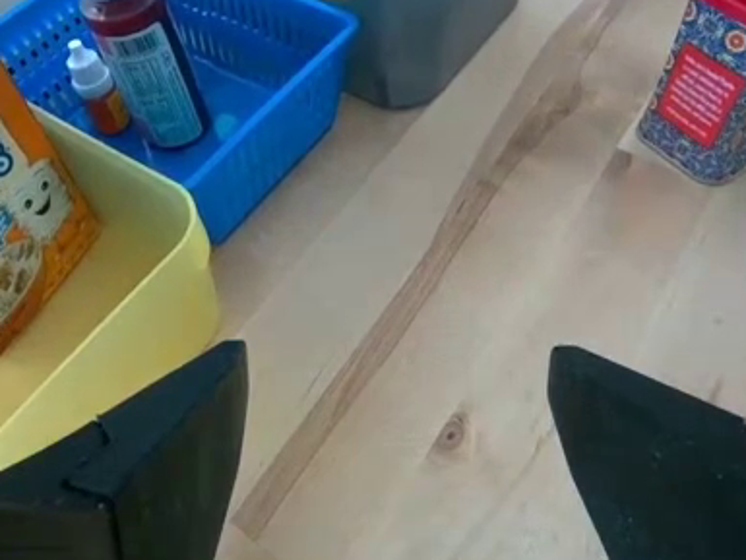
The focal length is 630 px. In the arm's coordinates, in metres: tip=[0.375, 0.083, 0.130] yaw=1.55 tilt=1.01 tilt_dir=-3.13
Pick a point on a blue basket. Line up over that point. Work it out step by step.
Blue basket: at (266, 37)
Spot straight below the gripper: (394, 543)
Error right in the picture ≈ -0.050 m
Error up in the picture ≈ 0.213 m
Picture right, in the arm's axes = (cos(yaw), sin(yaw)) = (cos(1.55), sin(1.55)) = (0.021, 1.000)
Picture up, in the arm's axes = (-sin(yaw), cos(yaw)) = (-1.000, 0.021)
Move = error right · picture right + error up · picture up = -0.050 · (0.021, 1.000) + 0.213 · (-1.000, 0.021) = (-0.214, -0.046) m
Target = tip + move = (0.375, 0.083) + (-0.214, -0.046) = (0.161, 0.037) m
Length of the move = √((-0.214)² + (-0.046)²) = 0.219 m
Lined up before moving (within 0.02 m)? 0.219 ≥ 0.02, so no
